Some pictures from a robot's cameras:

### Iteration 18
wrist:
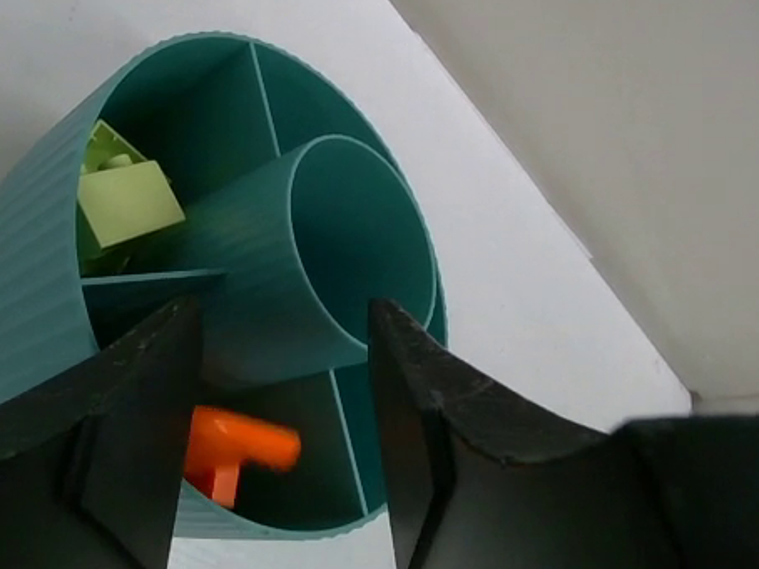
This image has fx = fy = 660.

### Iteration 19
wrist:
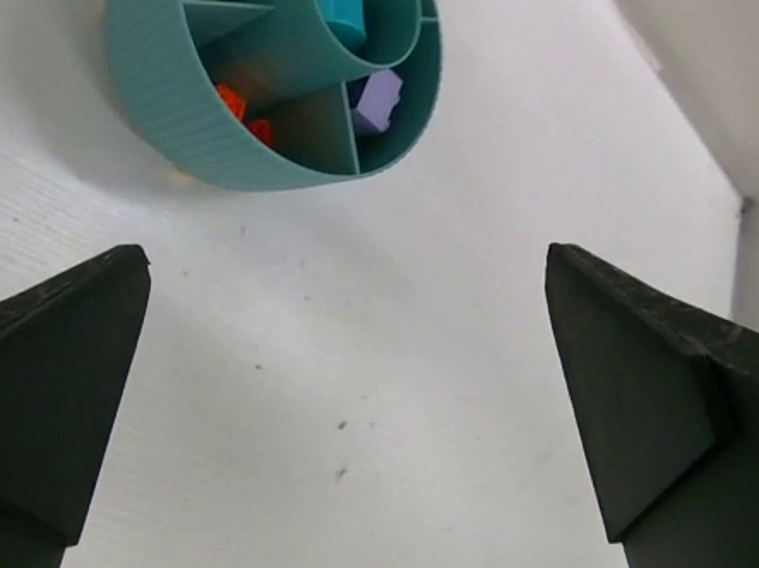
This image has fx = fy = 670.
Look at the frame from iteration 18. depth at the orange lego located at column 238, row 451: 171 mm
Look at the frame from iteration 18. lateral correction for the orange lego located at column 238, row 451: left 12 mm
